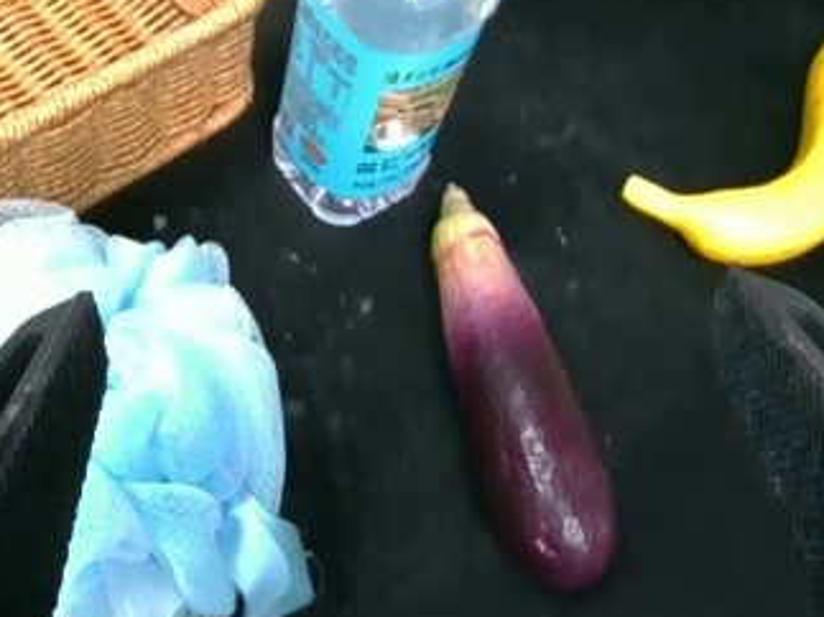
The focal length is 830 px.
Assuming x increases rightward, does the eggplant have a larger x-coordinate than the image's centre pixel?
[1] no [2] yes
[2]
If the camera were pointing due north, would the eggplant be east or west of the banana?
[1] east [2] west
[2]
